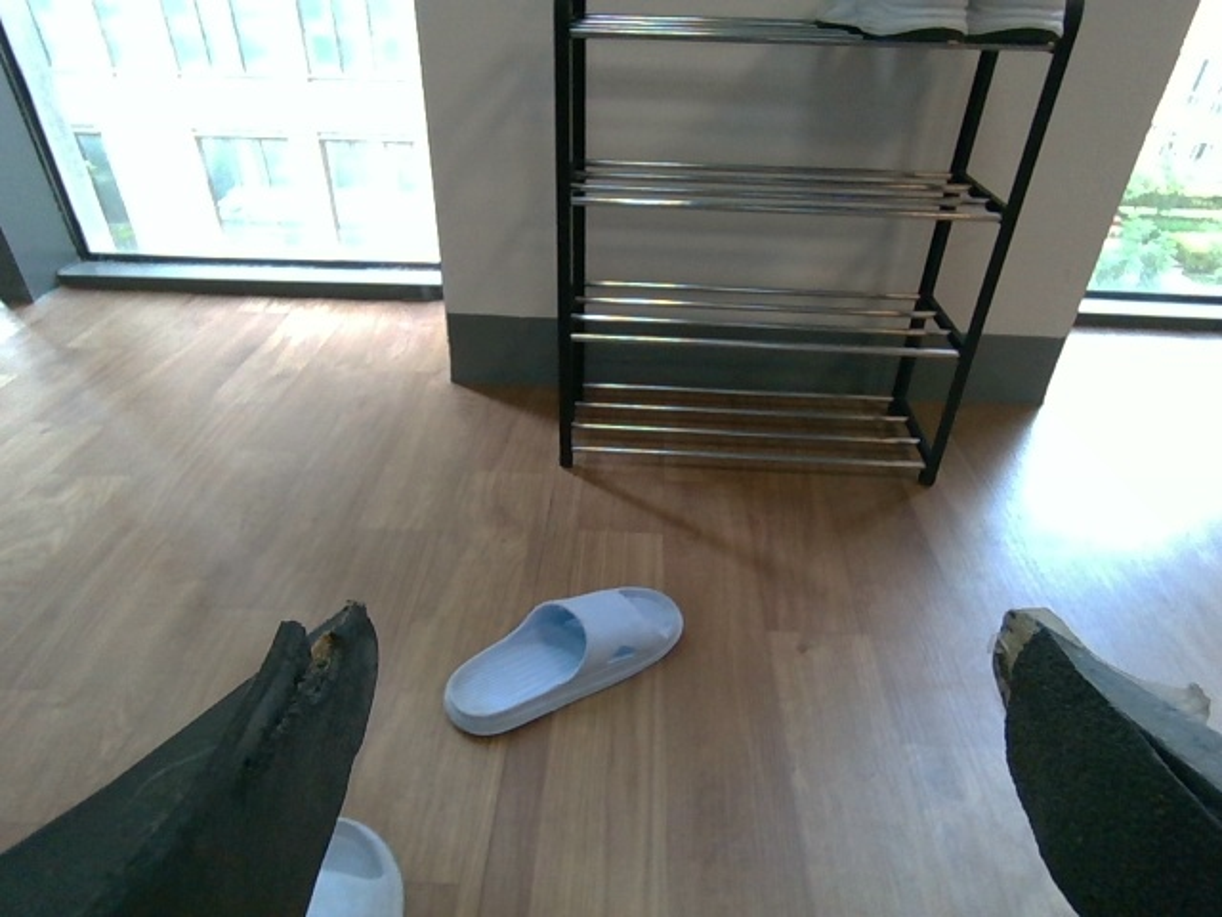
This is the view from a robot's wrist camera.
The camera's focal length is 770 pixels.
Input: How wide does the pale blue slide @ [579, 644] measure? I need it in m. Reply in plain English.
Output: Approximately 0.10 meters.
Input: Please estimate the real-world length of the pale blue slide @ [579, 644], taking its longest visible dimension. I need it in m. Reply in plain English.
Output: 0.24 meters.
